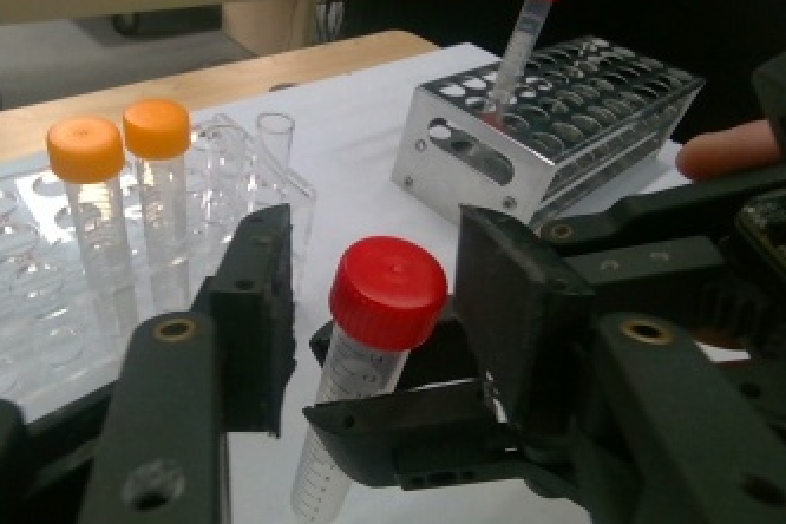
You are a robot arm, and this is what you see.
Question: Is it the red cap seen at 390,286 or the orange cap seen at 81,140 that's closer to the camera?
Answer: The red cap is nearer the lens.

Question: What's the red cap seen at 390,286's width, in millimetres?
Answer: Approximately 20 millimetres.

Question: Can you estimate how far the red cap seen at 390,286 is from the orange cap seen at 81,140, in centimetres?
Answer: I get 10.6 centimetres.

